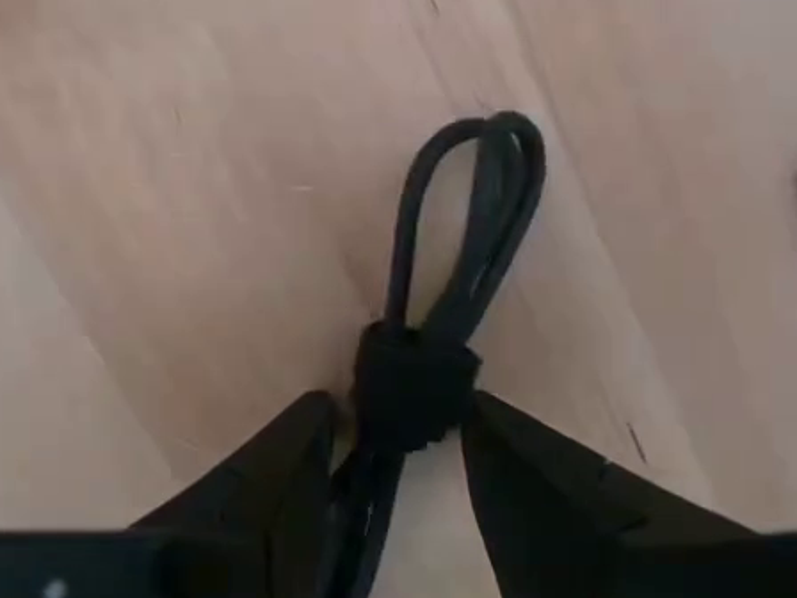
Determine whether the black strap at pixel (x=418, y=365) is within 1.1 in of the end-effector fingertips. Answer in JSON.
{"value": true}
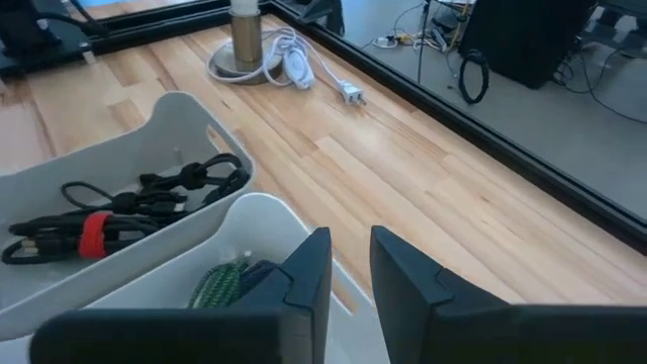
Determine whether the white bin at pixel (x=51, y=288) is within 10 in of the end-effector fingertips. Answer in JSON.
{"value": true}
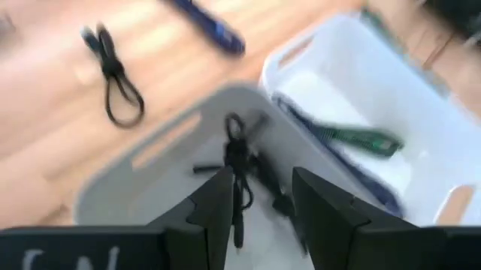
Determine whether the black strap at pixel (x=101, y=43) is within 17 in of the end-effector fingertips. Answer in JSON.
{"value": true}
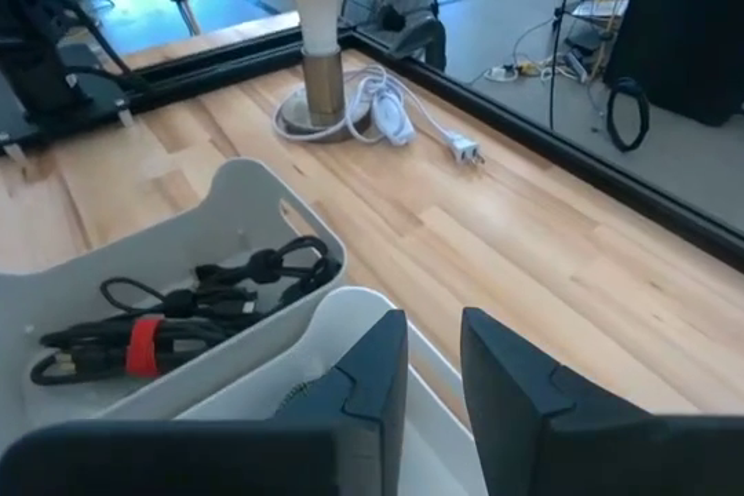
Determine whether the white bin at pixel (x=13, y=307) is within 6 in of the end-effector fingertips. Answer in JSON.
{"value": false}
